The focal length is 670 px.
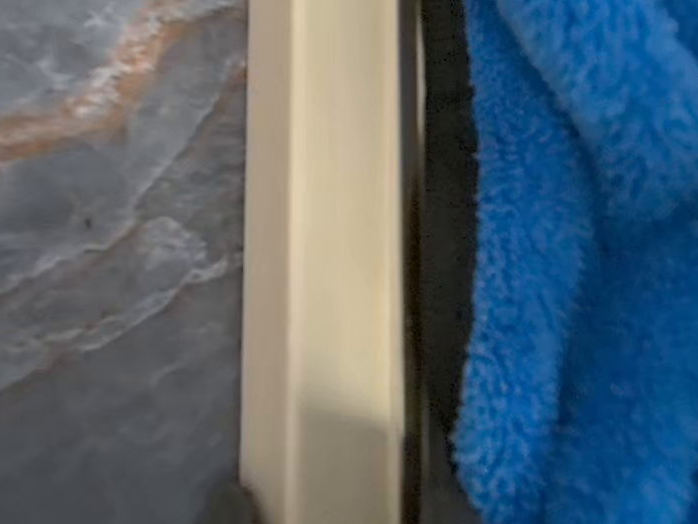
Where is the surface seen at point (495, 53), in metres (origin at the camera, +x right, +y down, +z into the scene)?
(0.019, -0.026, 0.088)

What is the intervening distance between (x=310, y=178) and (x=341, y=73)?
0.047 feet

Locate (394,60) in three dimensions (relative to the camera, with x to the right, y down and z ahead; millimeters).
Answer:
(6, -27, 92)

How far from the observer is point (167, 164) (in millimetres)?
98

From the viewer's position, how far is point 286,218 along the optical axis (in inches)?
3.41

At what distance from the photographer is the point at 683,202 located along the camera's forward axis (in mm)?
85

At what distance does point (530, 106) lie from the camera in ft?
0.285

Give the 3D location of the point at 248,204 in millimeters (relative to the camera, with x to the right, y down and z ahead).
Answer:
(-15, -8, 100)

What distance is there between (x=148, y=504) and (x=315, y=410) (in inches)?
1.27

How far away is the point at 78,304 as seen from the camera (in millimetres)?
95

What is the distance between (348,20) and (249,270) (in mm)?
37

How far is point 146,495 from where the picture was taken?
3.96 inches

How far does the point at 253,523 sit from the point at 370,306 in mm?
31

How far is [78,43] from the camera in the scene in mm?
92

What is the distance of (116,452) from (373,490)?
0.121 feet

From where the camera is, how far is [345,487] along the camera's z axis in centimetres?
8.8

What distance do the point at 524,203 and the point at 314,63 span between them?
3.2 cm

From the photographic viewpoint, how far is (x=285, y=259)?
87mm
